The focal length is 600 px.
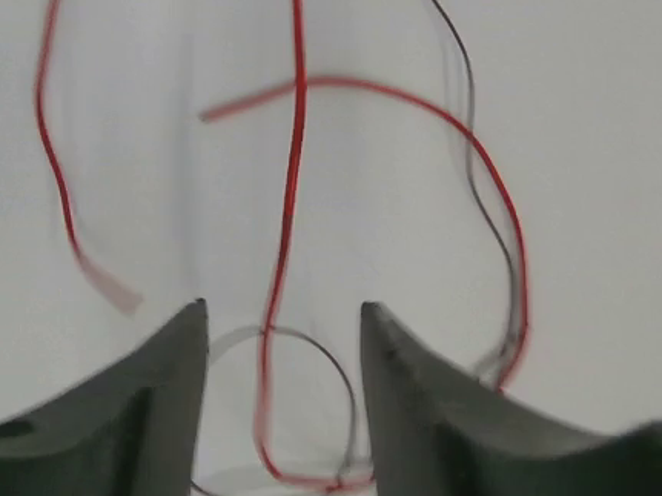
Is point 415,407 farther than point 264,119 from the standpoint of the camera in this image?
No

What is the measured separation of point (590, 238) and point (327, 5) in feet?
0.582

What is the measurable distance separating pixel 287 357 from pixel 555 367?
0.137m

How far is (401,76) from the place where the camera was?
0.304m

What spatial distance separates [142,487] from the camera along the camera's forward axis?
0.276 feet

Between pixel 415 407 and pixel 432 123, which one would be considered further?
pixel 432 123

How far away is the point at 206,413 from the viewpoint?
0.303m

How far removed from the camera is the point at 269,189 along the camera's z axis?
0.301 meters

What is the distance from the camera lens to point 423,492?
8.4cm

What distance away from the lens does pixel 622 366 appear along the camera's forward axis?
1.039 ft

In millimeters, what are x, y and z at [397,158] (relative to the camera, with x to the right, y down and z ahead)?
(33, -45, 305)

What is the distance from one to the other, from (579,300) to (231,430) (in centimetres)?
19.0

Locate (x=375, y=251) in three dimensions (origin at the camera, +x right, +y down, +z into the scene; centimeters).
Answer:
(2.2, 0.2, 30.6)

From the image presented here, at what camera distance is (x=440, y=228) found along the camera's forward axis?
308mm

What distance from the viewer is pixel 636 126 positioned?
31.3cm

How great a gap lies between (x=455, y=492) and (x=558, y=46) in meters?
0.291

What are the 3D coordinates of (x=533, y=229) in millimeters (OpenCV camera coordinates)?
(102, -9, 311)

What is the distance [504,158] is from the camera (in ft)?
1.012

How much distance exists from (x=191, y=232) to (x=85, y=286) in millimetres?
61

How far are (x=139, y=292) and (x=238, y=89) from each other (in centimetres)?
11.4
